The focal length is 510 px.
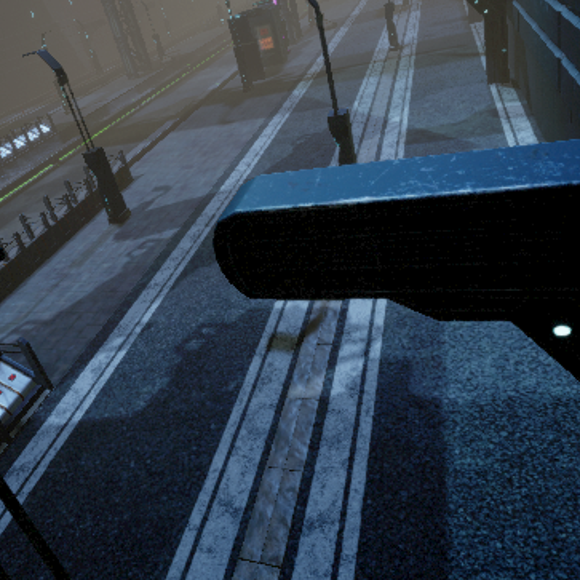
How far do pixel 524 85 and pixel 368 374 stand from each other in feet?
42.4

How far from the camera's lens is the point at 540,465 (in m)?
7.13

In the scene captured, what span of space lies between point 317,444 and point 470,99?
48.7ft

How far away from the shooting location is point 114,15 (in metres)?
36.8

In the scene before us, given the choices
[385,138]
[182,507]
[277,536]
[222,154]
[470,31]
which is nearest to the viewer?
[277,536]

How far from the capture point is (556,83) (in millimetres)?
10717

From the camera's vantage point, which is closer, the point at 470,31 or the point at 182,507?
the point at 182,507

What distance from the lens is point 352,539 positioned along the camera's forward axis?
6.81m

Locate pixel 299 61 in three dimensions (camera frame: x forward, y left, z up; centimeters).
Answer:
(3035, -60, 1435)

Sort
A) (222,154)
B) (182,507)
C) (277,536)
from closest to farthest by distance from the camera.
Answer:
(277,536) → (182,507) → (222,154)

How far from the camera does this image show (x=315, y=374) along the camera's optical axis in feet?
29.5

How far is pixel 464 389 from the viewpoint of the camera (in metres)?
8.25

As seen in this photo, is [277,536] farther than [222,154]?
No

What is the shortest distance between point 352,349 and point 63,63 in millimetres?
53122

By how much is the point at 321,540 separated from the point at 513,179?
5427 millimetres

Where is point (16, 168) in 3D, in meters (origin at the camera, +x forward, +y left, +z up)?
(26.20, 15.19, 6.72)

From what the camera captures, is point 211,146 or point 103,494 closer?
point 103,494

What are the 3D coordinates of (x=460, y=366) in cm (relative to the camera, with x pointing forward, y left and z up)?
(859, -259, -110)

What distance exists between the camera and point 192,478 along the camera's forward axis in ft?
25.8

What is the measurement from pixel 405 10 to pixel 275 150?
26.3 metres

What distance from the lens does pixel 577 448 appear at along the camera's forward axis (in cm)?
722

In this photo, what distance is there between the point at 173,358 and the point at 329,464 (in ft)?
12.6

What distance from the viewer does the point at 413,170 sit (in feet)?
10.5
